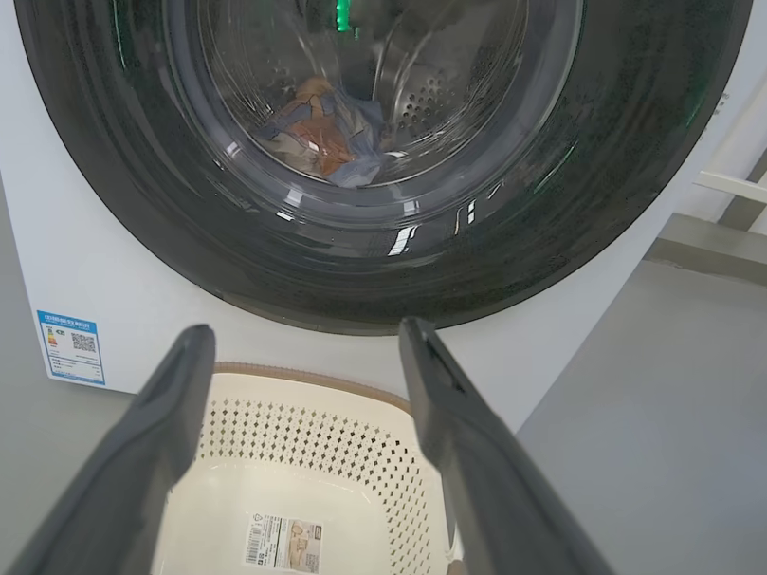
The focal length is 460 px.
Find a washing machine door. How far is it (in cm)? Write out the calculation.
Position in the image: (94, 158)
Endpoints: (55, 128), (703, 128)
Apparent size = 703 - 55 = 648 px
True size ~ 47.0 cm
Distance from the camera = focal length * true size / apparent size = 460 * 47.0 / 648 = 33.4 cm
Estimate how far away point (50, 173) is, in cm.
40.6
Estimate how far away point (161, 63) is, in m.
0.36
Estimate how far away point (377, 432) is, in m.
0.51
